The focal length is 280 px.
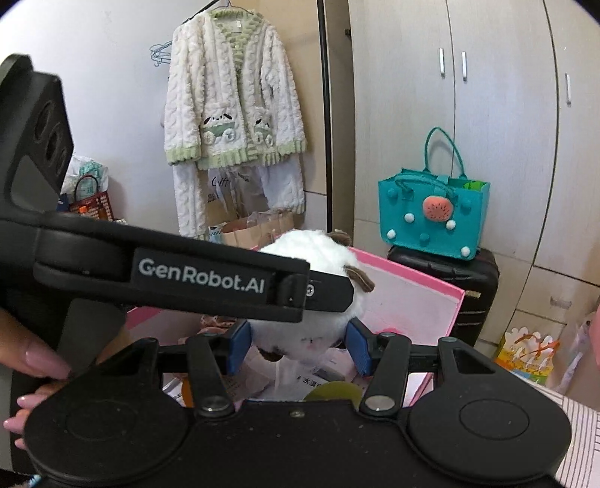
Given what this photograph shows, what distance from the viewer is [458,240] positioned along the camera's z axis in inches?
26.37

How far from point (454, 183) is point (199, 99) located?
2.845 ft

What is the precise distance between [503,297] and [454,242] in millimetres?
387

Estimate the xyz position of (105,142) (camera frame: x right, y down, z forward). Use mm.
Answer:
(-958, -589, 1077)

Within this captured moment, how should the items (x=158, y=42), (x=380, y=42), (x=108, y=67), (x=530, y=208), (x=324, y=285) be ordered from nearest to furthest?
(x=324, y=285)
(x=530, y=208)
(x=380, y=42)
(x=108, y=67)
(x=158, y=42)

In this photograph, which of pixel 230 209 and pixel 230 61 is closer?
pixel 230 61

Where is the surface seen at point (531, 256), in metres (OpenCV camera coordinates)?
(0.785, -0.013, 0.688)

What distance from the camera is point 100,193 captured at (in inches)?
42.57

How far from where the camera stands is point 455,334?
74.0 cm

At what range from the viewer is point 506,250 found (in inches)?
29.27

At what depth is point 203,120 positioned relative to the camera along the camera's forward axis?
0.858 meters

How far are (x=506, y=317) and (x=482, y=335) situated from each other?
133 millimetres

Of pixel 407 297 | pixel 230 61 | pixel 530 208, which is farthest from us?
pixel 230 61

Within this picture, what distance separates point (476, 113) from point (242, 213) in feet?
4.439

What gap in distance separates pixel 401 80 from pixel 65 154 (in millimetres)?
938

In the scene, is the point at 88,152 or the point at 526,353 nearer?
the point at 526,353

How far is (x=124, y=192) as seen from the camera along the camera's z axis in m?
1.253

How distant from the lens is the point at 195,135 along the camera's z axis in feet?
2.714

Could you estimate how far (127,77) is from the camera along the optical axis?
1.000 m

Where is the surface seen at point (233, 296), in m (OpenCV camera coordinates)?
(-0.016, 0.009, 0.071)

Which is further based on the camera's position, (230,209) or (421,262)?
(230,209)

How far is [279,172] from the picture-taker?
120.2 centimetres

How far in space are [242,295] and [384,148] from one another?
94.6cm
